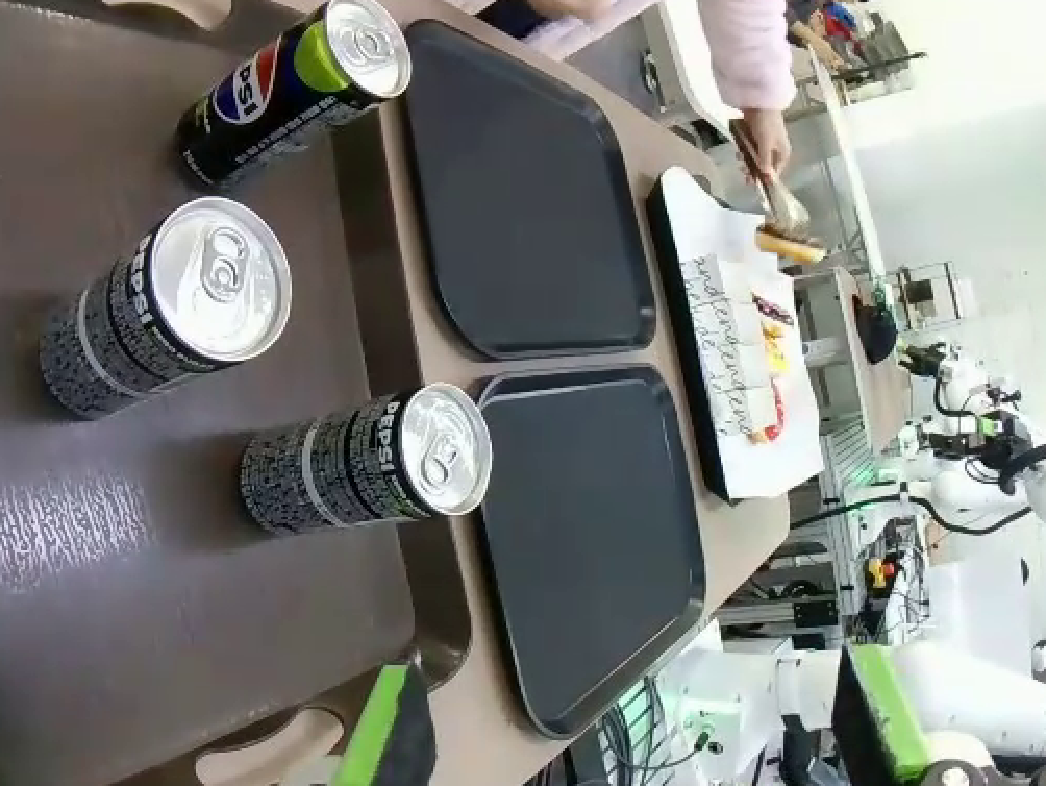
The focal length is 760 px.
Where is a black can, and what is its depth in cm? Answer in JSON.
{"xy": [407, 455], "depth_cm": 26.6}
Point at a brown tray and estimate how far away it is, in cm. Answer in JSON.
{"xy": [121, 632], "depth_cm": 26.6}
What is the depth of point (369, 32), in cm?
28.4
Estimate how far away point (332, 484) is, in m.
0.285
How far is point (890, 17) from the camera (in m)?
3.097
